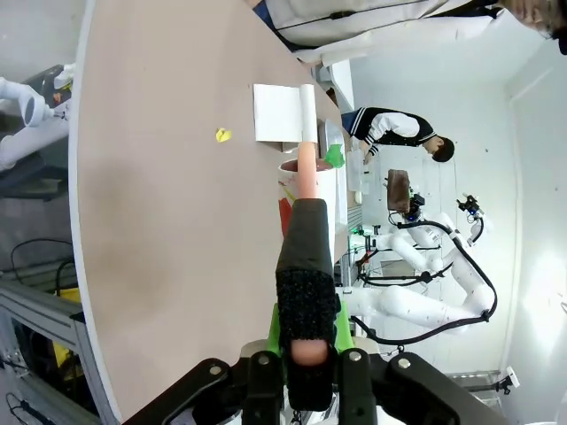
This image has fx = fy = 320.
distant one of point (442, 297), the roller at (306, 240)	point (442, 297)
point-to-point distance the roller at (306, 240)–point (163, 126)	0.26 m
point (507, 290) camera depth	3.27 m
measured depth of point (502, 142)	3.24 m
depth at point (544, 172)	2.43 m
